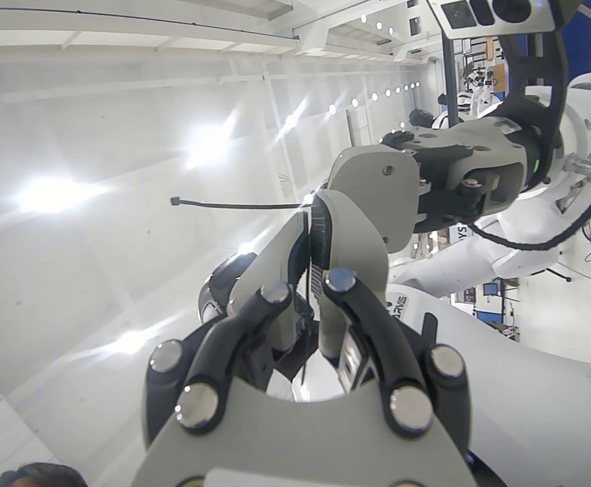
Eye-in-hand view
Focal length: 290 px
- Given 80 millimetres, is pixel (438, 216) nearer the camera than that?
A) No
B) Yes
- A
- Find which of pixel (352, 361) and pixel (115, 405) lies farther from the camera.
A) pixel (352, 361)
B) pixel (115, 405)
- B
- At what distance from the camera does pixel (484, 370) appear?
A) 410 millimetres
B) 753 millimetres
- A
